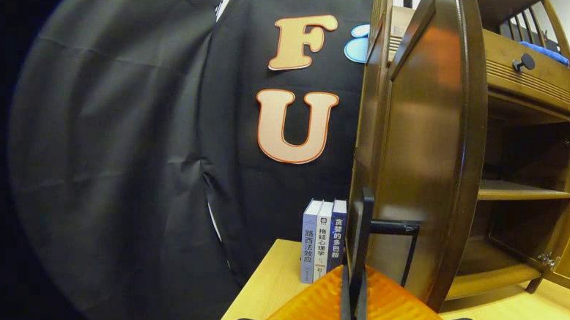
Would pixel (246, 195) be farther from the viewpoint than the table at pixel (269, 288)? Write 1 for yes and 0 for no.
1
Would pixel (360, 32) be farther from the viewpoint than pixel (503, 299)? Write 1 for yes and 0 for no.
1
Would pixel (319, 246) be farther from the viewpoint than pixel (346, 178)? Write 1 for yes and 0 for no.
0
Camera-to-pixel (187, 170) range? I need it in cm. Reply in plain English.
Estimated at 89cm.
Distance of pixel (236, 99) from the lens? I need it in cm. Reply in plain English.
Roughly 99cm from the viewpoint.
How far does the table at pixel (269, 288) sit from pixel (346, 178)? I need it in cm. Reply in plain English.
Looks like 53cm.
What's the straight distance from pixel (503, 299) over to pixel (246, 195)? I need it in cm. Reply in plain English.
Looks like 106cm.
Can you measure pixel (319, 246) to pixel (236, 99)? I need it in cm. Reply in plain English.
They're about 75cm apart.
